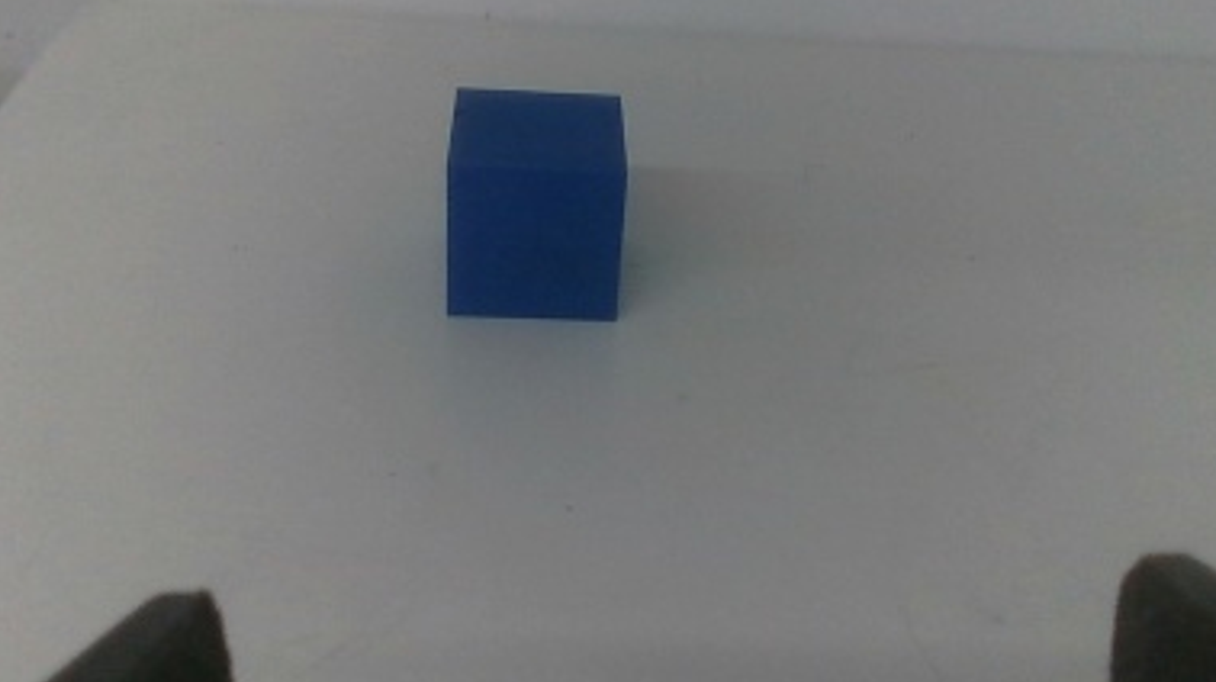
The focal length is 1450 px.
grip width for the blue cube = 5 centimeters
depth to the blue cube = 41 centimeters
